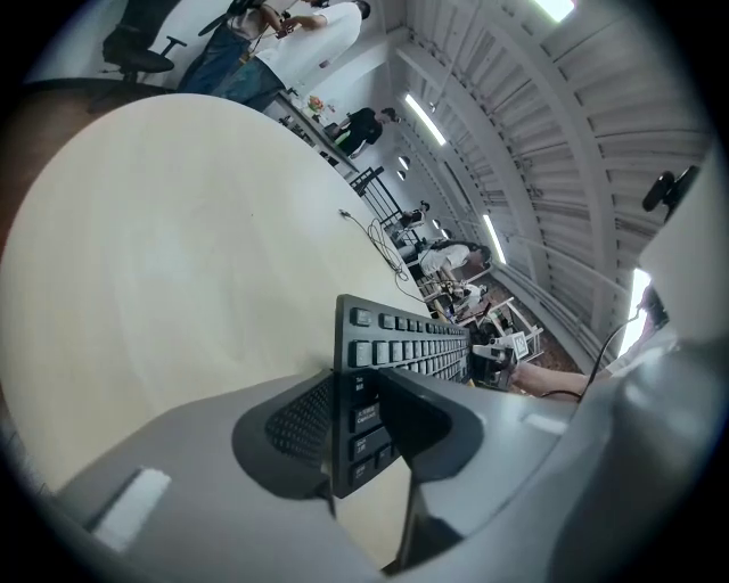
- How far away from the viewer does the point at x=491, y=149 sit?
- 5.5 feet.
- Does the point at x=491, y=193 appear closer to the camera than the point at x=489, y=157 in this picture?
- No.
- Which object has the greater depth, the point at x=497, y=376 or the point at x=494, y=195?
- The point at x=494, y=195.
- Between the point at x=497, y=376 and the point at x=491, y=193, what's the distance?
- 13.1 feet.
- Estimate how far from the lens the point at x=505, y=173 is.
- 5.7 feet.
